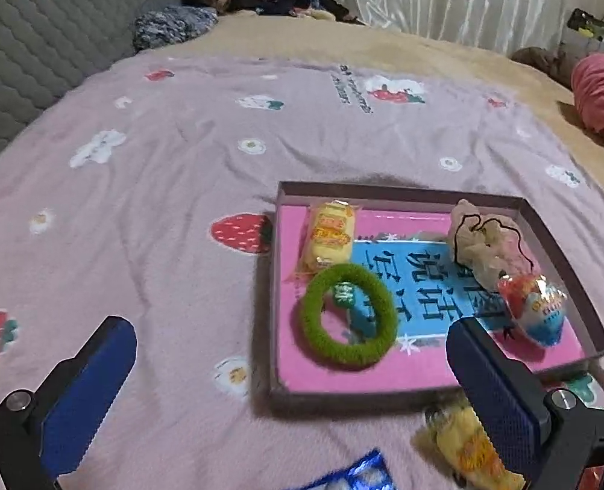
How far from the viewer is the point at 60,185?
37.1cm

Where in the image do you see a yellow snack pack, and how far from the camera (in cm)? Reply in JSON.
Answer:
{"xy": [330, 236], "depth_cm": 33.1}

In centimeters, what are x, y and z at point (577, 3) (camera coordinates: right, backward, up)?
(233.0, -195.0, 192.2)

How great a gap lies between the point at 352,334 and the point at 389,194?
0.17 metres

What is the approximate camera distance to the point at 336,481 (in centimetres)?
18.7

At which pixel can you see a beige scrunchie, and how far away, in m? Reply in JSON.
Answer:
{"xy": [483, 245], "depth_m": 0.318}

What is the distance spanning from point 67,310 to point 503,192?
0.51 m

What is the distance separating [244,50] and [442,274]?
31.90 inches

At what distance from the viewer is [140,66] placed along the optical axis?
26.59 inches

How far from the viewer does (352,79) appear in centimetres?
70.7

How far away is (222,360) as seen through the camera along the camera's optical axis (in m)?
0.26

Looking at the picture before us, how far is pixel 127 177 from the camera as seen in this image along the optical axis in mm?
400

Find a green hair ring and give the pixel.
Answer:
(348,316)

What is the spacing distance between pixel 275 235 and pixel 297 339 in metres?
0.10

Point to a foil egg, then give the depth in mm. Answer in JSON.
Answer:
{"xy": [534, 306], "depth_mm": 264}

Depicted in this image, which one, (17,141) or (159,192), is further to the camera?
(17,141)

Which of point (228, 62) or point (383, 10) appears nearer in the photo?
point (228, 62)

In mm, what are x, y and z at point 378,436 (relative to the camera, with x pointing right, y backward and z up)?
(53, -230, -134)

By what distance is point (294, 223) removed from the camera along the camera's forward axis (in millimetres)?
376

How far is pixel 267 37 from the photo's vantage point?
40.21 inches

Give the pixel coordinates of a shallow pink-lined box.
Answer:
(426, 381)

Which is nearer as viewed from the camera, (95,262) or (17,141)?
(95,262)
